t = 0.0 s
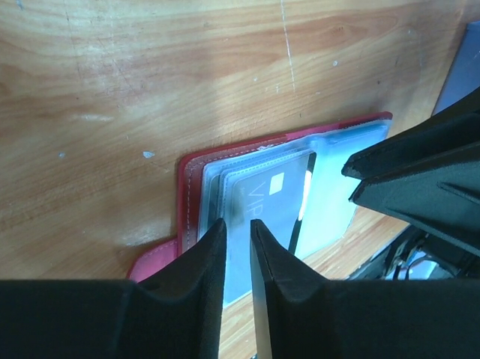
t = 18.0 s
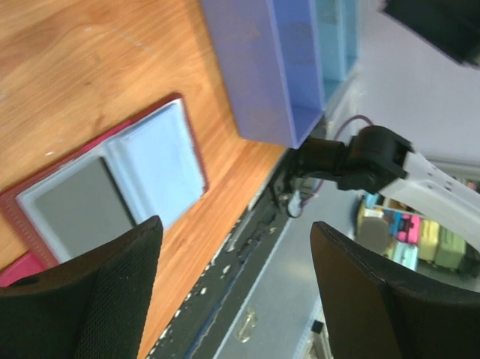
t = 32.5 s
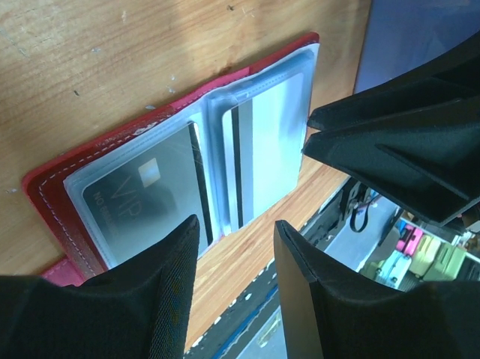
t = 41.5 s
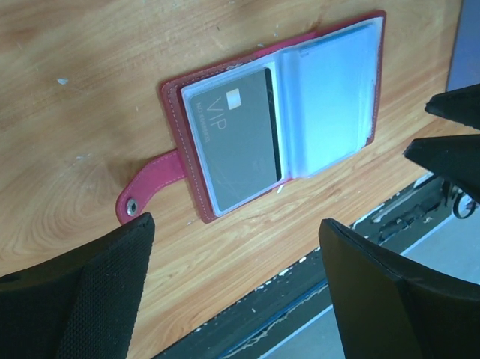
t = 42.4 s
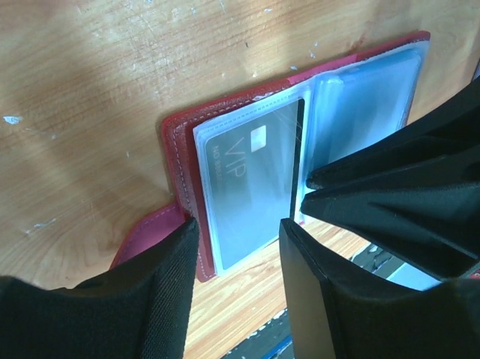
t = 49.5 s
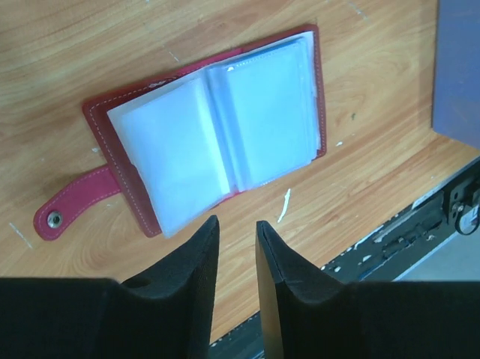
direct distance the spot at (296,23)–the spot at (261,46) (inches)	1.1
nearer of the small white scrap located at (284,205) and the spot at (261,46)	spot at (261,46)
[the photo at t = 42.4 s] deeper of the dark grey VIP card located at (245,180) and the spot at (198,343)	spot at (198,343)
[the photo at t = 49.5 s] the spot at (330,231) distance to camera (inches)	13.1
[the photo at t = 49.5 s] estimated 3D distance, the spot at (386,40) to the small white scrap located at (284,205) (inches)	6.2
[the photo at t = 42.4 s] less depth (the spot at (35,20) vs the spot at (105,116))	spot at (35,20)
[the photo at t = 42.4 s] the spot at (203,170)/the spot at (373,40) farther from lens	spot at (373,40)
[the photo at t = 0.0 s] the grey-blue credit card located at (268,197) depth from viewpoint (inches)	6.5
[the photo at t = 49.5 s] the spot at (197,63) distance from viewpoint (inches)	7.8
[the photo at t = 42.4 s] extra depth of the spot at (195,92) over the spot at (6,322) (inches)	3.4
